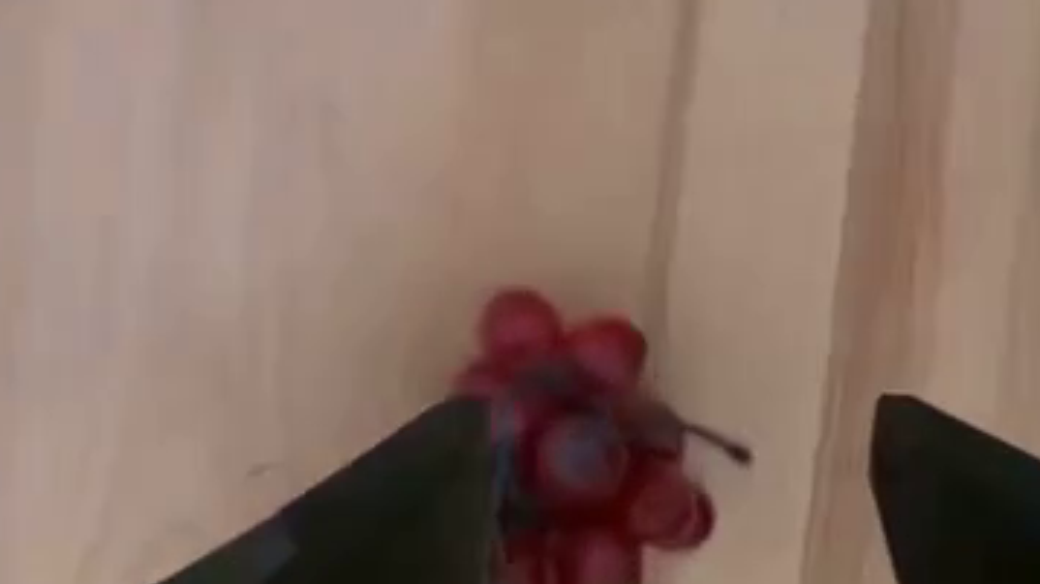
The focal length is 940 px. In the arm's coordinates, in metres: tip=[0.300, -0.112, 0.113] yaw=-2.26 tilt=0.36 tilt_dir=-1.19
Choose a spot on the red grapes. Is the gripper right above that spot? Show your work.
Red grapes: pixel (579, 489)
Spot straight below the gripper: (566, 360)
Offset right in the image: about 0.001 m
Offset up in the image: about -0.024 m
Image right, in the arm's axes = (cos(yaw), sin(yaw)) = (cos(-2.26), sin(-2.26)) = (-0.636, -0.772)
Image up, in the arm's axes = (-sin(yaw), cos(yaw)) = (0.772, -0.636)
Move = offset right * image right + offset up * image up = 0.001 * (-0.636, -0.772) + (-0.024) * (0.772, -0.636) = (-0.019, 0.014) m
Target = tip + move = (0.300, -0.112) + (-0.019, 0.014) = (0.281, -0.098) m
Length of the move = sqrt((-0.019)^2 + 0.014^2) = 0.024 m
Lined up (within 0.02 m)? 0.024 >= 0.02, so no
